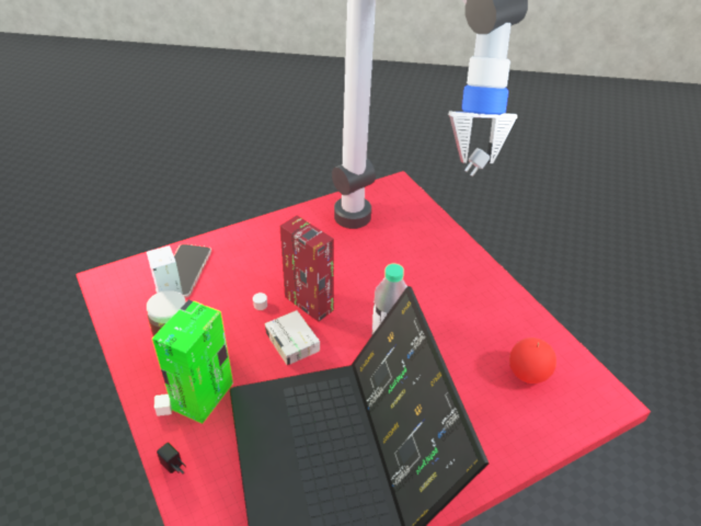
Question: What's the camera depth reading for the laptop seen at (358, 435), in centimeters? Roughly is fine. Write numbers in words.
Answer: one hundred three centimetres

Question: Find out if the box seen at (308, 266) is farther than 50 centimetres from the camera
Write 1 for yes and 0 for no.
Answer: 1

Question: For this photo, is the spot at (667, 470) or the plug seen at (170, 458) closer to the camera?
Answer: the plug seen at (170, 458)

